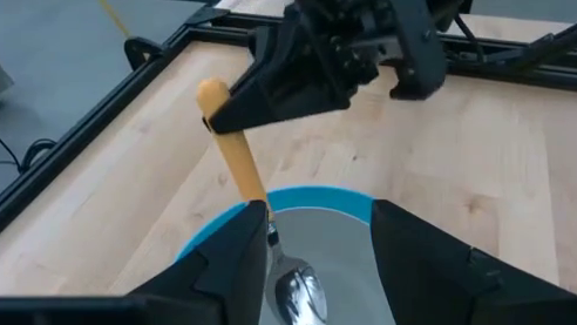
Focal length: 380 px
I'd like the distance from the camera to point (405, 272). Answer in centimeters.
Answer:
8.3 centimeters
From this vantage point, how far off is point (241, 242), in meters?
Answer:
0.078 meters
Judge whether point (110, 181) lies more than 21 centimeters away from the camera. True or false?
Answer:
true
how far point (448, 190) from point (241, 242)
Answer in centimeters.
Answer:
36.2 centimeters
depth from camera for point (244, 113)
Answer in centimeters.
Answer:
22.9 centimeters
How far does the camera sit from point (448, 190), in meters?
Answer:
0.394 meters
